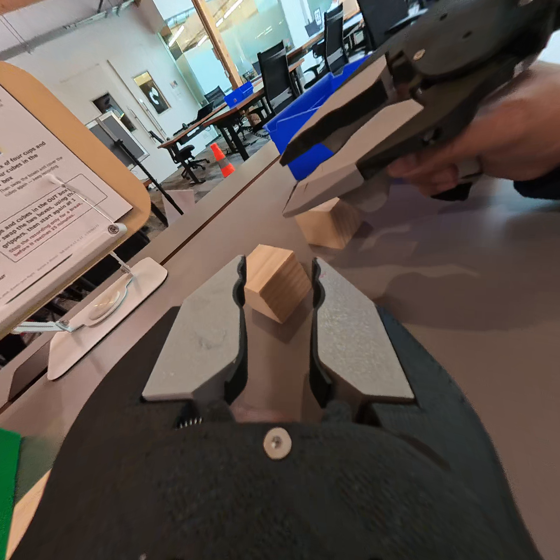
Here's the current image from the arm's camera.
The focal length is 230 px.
In camera coordinates, the spot at pixel (84, 83) has a depth of 482 centimeters.
From the camera's viewpoint, the closer of the spot at pixel (58, 336) and the spot at pixel (537, 211) is the spot at pixel (537, 211).
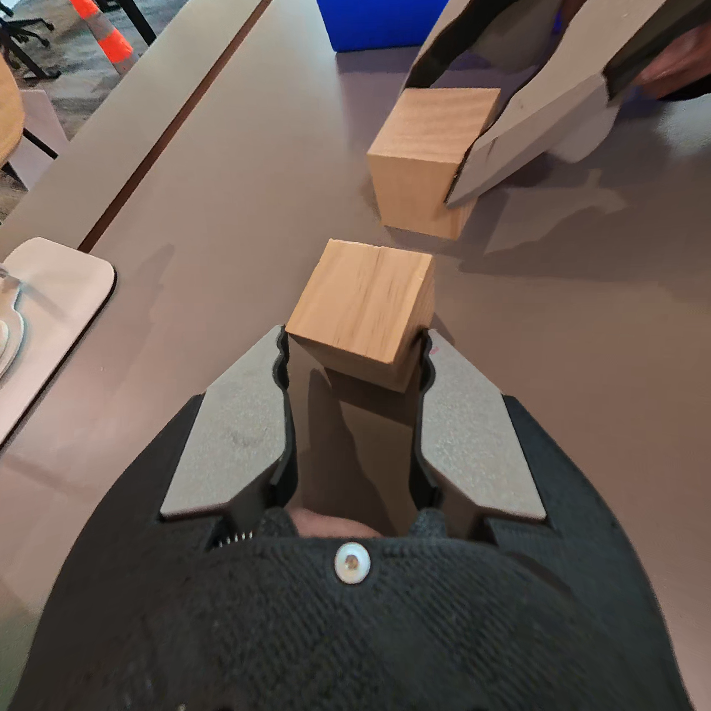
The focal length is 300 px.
In camera coordinates, the spot at pixel (664, 501) has a depth of 12 centimeters.
From the camera's viewpoint, the closer of the spot at pixel (317, 489) and the spot at pixel (482, 241) is the spot at pixel (317, 489).
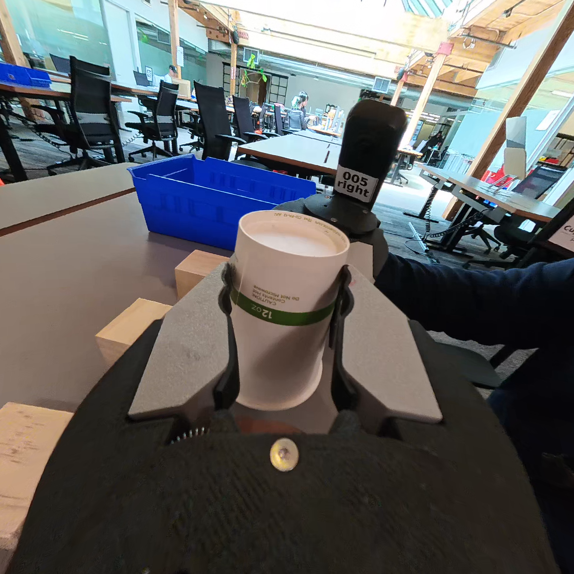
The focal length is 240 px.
In camera coordinates, the spot at pixel (153, 156) has a depth of 345 centimeters.
From the camera's viewpoint, the closer of the spot at pixel (544, 344) and the spot at pixel (14, 164) is the spot at pixel (544, 344).
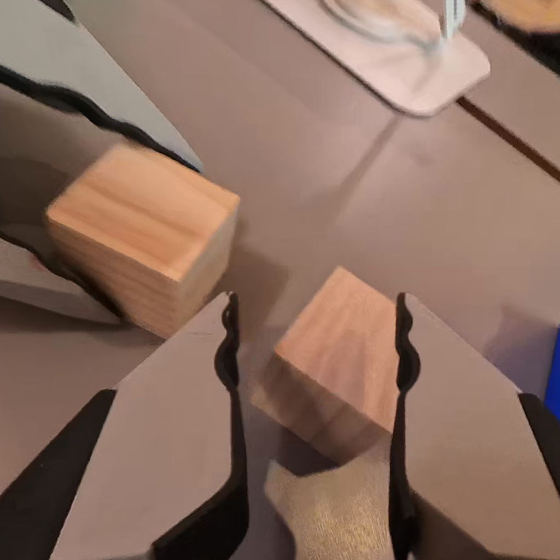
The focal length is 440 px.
In camera coordinates, the spot at pixel (133, 425) has a depth of 8 centimeters.
From the camera's viewpoint, the closer of the spot at pixel (69, 202) and the spot at pixel (115, 520) is the spot at pixel (115, 520).
